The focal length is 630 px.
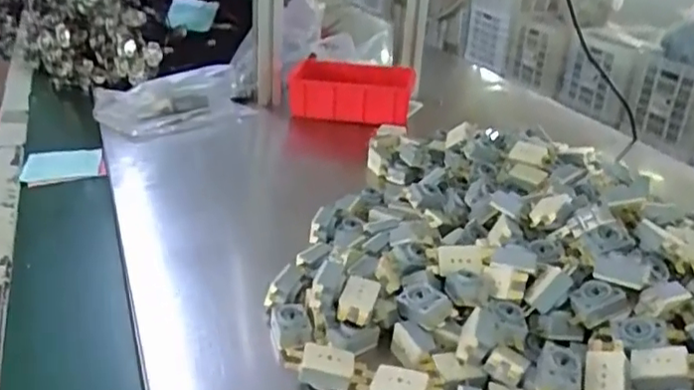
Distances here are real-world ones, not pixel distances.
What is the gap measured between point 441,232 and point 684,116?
2219 mm

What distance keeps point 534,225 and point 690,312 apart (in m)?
0.143

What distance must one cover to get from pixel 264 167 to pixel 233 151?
0.242ft

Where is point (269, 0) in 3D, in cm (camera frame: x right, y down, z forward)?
(-13.4, -33.7, 110.0)

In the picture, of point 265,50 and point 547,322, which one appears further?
point 265,50

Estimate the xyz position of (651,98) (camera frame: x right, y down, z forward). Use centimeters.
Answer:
(125.9, -39.6, 261.9)

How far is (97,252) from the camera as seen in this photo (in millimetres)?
868

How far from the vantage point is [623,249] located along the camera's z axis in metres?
0.539

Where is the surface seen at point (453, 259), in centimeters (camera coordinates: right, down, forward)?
(9.5, 5.7, 56.2)

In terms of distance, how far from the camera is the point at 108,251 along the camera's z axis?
0.859 meters

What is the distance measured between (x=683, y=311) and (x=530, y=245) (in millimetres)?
130

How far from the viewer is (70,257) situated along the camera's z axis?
0.935 meters

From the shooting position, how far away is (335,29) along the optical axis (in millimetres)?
1328

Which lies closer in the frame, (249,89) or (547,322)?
(547,322)

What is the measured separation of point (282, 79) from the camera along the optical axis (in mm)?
1201

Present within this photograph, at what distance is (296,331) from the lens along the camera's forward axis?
501mm

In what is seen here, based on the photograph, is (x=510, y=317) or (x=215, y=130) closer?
(x=510, y=317)

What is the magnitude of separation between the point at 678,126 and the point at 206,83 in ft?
6.946

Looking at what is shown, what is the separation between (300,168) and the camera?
1130 millimetres

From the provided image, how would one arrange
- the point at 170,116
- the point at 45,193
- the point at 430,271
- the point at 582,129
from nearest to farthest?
the point at 430,271 < the point at 45,193 < the point at 170,116 < the point at 582,129

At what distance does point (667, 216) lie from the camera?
573mm

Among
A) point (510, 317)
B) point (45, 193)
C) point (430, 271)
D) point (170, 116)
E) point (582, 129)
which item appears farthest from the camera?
point (582, 129)

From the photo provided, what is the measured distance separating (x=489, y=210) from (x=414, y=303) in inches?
6.96
